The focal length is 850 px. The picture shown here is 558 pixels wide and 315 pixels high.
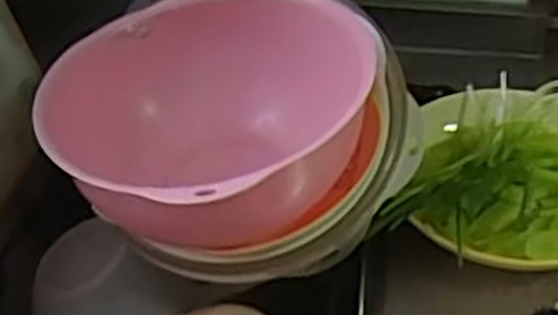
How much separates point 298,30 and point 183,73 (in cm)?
9.9

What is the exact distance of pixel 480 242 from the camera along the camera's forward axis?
0.658 meters

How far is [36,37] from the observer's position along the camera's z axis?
104.6cm

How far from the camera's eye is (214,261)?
25.22 inches

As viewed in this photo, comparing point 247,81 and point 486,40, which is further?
point 486,40

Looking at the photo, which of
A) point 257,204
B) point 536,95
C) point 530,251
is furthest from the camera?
point 536,95

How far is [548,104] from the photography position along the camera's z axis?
29.37 inches

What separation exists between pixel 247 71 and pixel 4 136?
0.237 metres

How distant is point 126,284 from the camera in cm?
68.7

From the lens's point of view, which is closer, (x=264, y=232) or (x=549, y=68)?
(x=264, y=232)

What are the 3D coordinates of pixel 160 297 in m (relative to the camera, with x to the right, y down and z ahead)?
(-0.097, 0.114, 0.699)

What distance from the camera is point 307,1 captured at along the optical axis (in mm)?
670

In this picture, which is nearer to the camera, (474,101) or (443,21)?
(474,101)

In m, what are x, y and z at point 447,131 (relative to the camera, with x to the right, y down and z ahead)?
(0.142, -0.023, 0.736)

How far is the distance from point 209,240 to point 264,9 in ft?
0.659

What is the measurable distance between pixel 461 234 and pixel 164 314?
9.61 inches

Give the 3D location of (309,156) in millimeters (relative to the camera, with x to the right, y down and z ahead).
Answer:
(19, -1, 550)

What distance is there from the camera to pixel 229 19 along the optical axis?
0.685 metres

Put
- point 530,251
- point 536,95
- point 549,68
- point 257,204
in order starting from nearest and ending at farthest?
point 257,204 → point 530,251 → point 536,95 → point 549,68

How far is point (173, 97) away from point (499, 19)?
0.360 m

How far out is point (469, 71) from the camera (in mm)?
893

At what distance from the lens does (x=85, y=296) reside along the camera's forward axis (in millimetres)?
676

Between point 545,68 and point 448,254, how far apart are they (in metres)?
0.293
